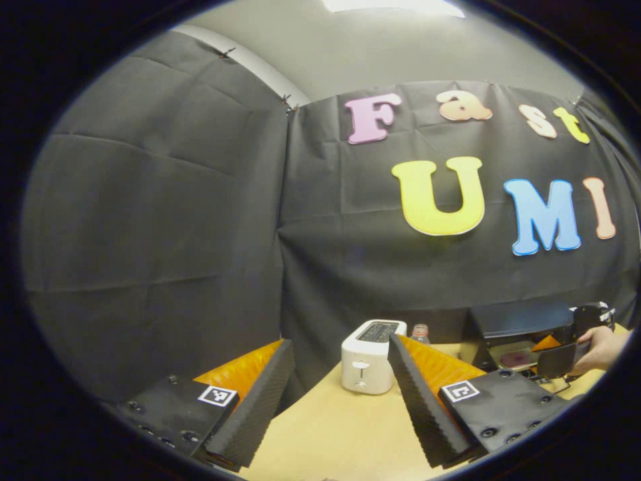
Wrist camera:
The 3D distance between the surface at (255, 153) and the surface at (502, 190) comes to 102 centimeters.
Relative to the camera, the surface at (469, 153) sits at a depth of 64 centimeters.
Straight-line distance, the surface at (469, 153) to the surface at (503, 150): 17 centimeters.
When the surface at (502, 190) and the surface at (255, 153) are compared by distance to the camera, the closer is the surface at (502, 190).
The estimated depth of the surface at (193, 206) from the camera is 56 centimeters.
